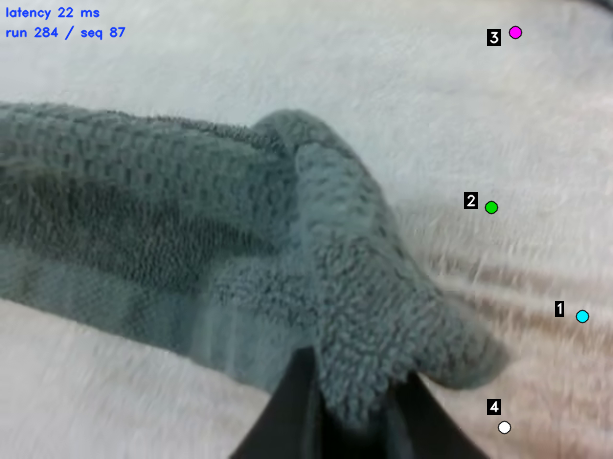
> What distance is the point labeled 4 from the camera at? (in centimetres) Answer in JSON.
{"estimate_cm": 32.6}
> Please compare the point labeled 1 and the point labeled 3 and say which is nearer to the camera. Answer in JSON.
{"estimate": "point labeled 1"}
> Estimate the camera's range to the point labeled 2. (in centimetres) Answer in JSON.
{"estimate_cm": 36.3}
